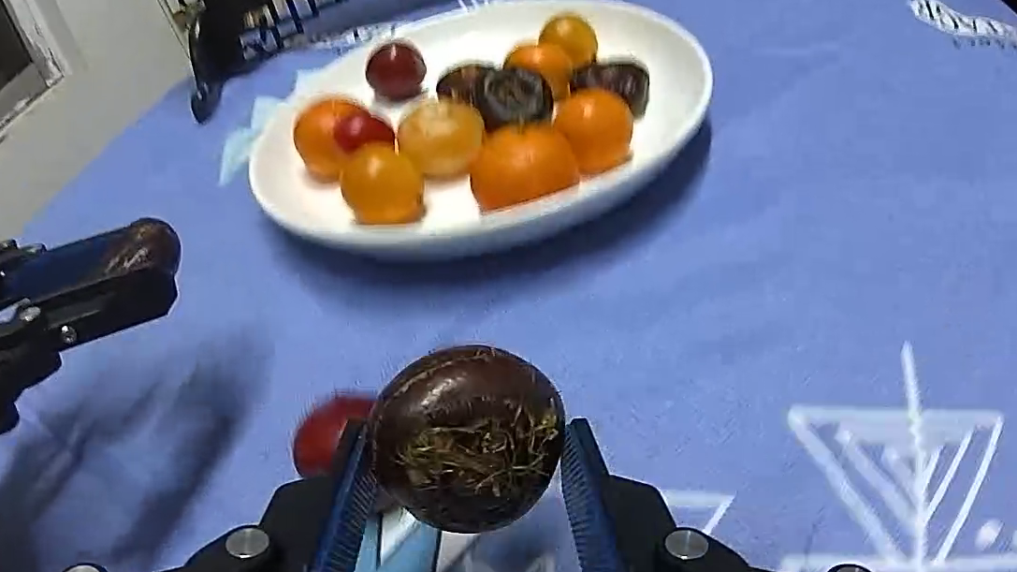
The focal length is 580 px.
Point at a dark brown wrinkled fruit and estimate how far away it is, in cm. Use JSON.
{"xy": [468, 427], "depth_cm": 10.6}
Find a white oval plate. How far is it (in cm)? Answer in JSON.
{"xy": [468, 237], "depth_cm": 21.7}
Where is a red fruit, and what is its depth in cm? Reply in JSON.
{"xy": [354, 131], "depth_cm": 28.0}
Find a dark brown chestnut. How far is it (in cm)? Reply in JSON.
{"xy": [624, 76], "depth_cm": 28.4}
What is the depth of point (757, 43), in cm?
33.6
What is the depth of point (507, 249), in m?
0.254
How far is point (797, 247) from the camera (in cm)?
21.4
